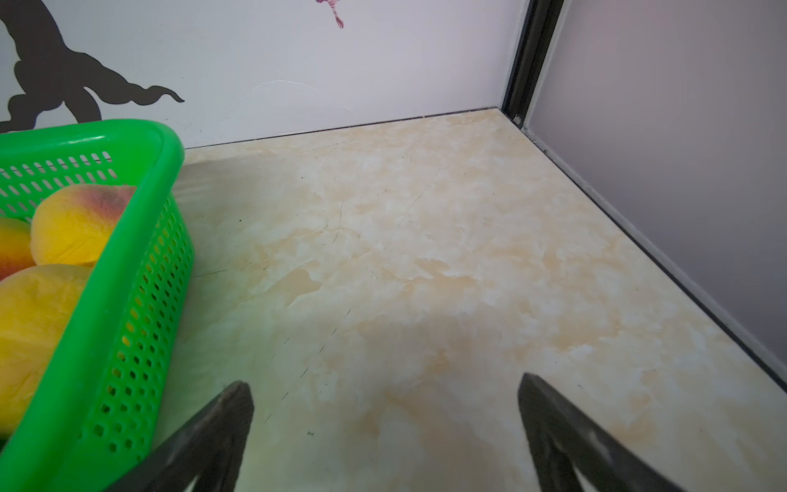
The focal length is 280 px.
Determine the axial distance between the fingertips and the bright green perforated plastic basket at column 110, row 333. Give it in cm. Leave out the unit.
2.6

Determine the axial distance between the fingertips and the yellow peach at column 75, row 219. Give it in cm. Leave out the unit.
9.9

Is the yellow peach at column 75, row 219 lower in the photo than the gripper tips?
no

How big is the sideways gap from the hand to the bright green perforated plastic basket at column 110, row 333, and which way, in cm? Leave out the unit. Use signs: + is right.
-12.0

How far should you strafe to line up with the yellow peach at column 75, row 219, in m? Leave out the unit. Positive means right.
-0.201

